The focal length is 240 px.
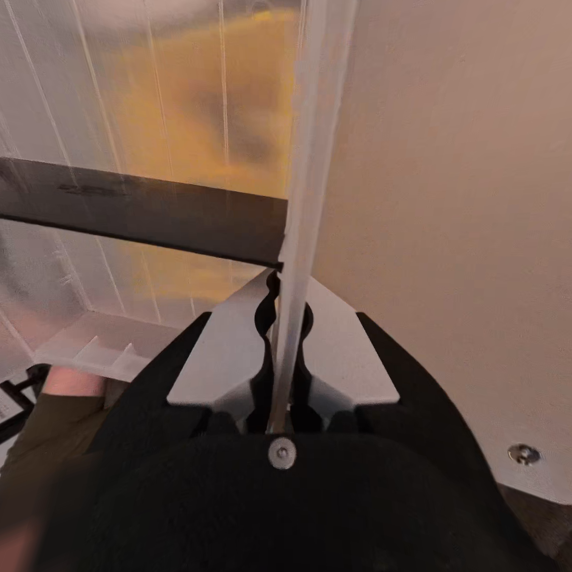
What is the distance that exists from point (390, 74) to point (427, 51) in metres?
0.037

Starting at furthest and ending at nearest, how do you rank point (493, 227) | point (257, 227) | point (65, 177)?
point (493, 227)
point (65, 177)
point (257, 227)

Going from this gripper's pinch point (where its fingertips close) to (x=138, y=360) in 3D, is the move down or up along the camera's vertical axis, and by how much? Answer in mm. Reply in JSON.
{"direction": "down", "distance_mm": 71}

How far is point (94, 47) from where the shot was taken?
0.123 metres

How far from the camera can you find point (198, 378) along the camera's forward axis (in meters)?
0.071

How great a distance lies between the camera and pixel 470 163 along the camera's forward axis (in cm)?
25.8

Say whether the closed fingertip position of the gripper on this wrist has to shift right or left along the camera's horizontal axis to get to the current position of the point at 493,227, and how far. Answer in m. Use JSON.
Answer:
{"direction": "right", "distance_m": 0.232}

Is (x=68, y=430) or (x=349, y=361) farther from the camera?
(x=68, y=430)

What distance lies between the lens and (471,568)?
0.121ft

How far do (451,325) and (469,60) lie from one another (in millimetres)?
285

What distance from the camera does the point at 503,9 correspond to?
0.220 metres

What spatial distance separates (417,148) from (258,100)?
0.734 ft

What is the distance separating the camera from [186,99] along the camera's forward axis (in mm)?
130

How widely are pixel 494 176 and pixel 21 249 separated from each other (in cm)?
41.5

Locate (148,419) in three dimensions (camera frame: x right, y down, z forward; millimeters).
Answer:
(-35, 33, 60)

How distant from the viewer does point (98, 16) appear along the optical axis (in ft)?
0.384

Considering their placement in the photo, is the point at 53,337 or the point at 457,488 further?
the point at 53,337

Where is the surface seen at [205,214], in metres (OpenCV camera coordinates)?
(-0.038, -0.034, 0.114)

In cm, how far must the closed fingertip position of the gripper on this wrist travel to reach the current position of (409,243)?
21.8

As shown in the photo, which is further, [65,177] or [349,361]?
[65,177]

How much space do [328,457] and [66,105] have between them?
0.679 ft

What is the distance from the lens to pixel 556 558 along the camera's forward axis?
107.9 cm

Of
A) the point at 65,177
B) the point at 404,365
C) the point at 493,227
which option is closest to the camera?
the point at 404,365

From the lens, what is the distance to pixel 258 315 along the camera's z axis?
3.83 inches

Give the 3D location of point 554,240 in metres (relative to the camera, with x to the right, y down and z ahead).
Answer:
(0.282, -0.048, 0.252)

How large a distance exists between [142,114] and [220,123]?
0.045 meters

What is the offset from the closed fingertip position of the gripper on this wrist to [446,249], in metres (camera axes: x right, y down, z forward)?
(0.194, -0.032, 0.133)
